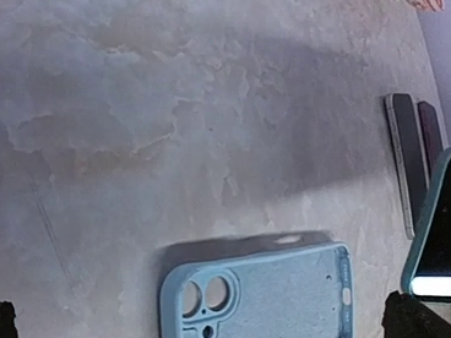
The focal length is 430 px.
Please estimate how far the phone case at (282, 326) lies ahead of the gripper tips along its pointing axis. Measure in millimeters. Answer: around 77 millimeters
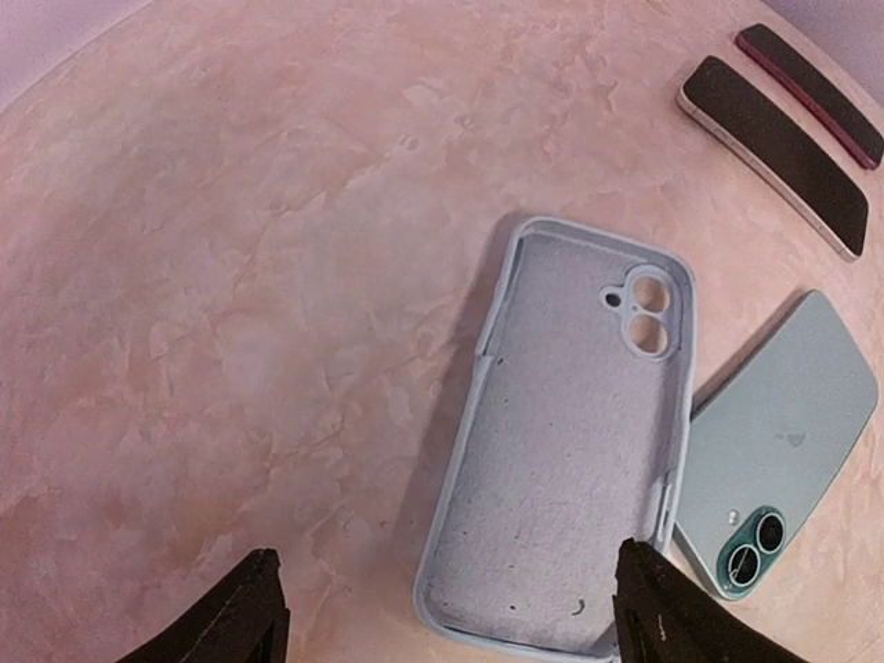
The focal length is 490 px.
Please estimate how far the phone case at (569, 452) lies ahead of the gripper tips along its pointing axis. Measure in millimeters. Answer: around 62 millimeters
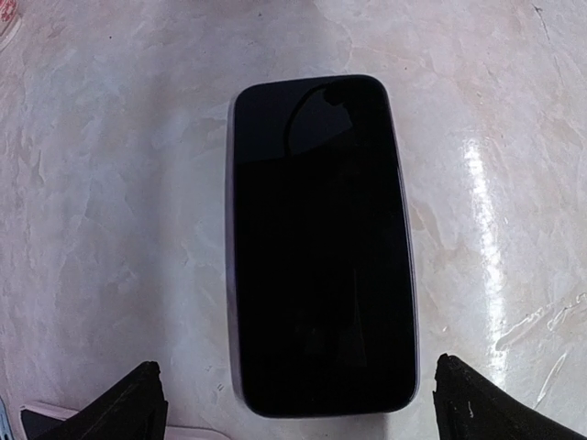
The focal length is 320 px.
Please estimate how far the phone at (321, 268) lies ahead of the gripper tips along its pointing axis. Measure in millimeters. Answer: around 42 millimeters
